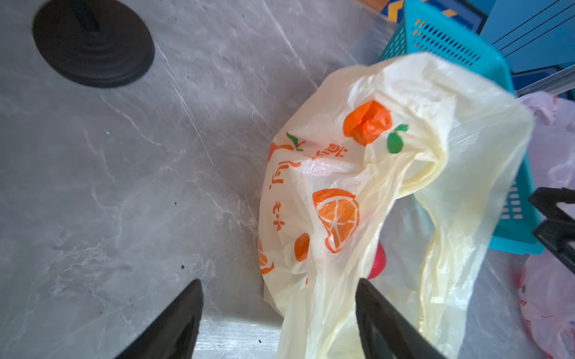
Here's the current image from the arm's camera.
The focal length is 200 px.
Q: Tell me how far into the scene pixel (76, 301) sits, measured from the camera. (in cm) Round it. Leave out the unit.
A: 19
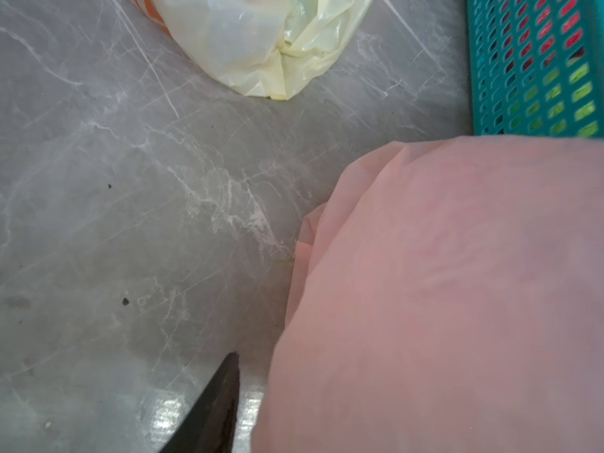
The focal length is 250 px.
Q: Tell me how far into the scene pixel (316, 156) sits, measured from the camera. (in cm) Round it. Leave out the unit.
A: 19
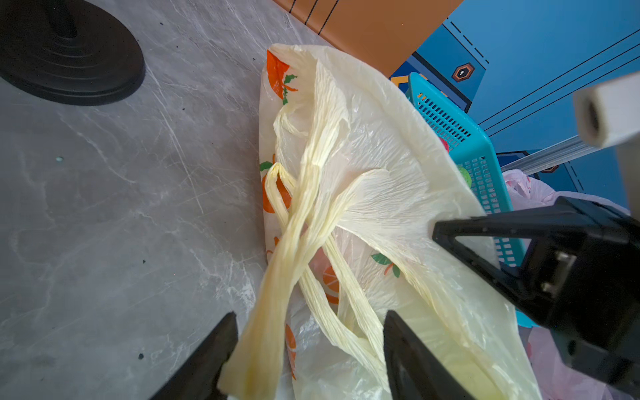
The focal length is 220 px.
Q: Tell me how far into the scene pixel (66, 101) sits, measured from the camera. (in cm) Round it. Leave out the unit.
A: 20
